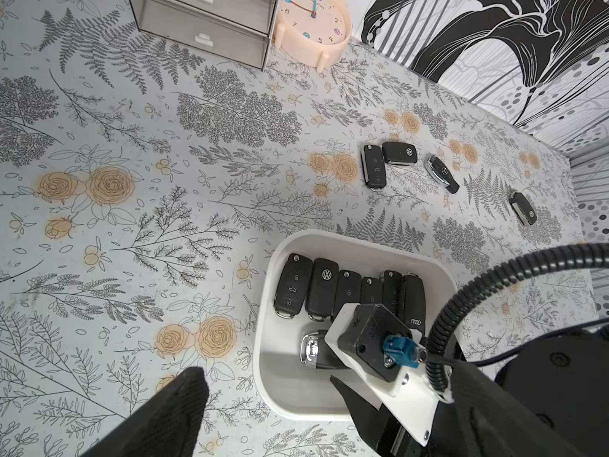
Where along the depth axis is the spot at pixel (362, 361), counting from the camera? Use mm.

145 mm

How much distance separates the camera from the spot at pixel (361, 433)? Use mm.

186 mm

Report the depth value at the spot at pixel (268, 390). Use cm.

23.1 cm

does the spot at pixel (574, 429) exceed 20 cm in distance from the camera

no

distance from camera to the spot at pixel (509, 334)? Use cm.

40.9 cm

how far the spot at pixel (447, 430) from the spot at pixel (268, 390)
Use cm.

14.4 cm

